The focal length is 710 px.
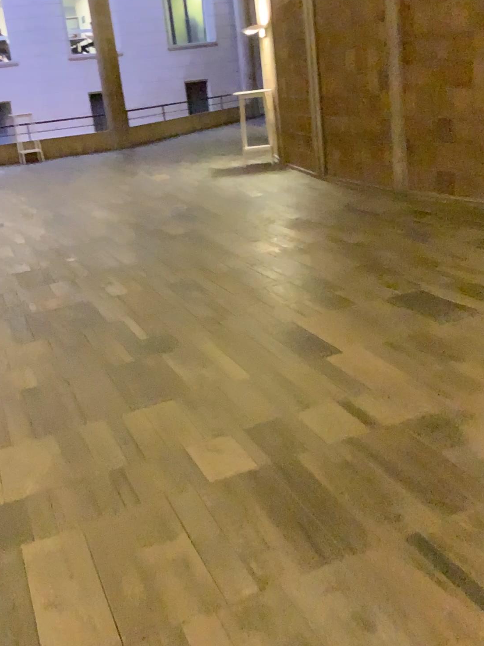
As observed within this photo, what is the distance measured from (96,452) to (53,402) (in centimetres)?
63

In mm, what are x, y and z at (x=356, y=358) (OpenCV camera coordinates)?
(569, 178, 3570)

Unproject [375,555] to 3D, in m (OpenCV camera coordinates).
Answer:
(0.40, 0.69, 2.17)

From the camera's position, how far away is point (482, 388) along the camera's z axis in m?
3.12

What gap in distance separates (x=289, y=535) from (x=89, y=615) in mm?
650

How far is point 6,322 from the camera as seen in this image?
4.77 metres

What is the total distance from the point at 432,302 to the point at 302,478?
6.64 ft

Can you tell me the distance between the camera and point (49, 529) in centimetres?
250

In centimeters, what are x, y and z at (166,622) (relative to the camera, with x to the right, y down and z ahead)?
(-21, 82, 201)

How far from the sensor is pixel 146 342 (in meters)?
4.10

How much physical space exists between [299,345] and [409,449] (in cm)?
119

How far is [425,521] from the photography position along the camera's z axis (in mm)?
2285

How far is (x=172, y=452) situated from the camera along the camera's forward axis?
2885mm

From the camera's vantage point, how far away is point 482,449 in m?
2.66

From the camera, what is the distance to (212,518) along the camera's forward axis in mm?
2428

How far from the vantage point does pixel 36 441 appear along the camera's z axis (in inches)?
122
